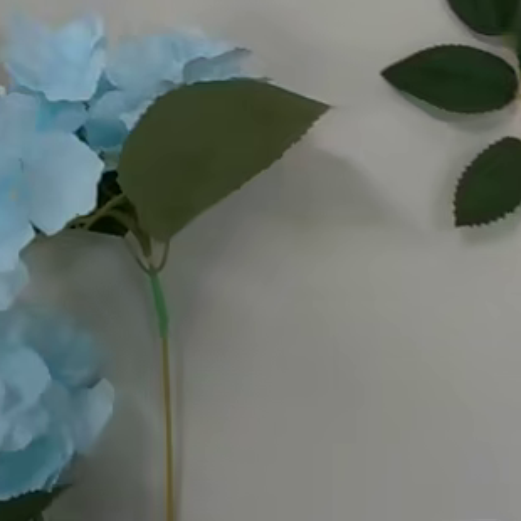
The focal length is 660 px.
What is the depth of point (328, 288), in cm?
31.2
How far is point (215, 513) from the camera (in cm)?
31.6
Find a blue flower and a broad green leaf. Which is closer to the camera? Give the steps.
Blue flower: at (2, 172), depth ≈ 25.3 cm
Broad green leaf: at (456, 78), depth ≈ 29.9 cm
Compare the depths: 25.3 < 29.9
Closer: blue flower
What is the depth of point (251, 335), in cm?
32.1
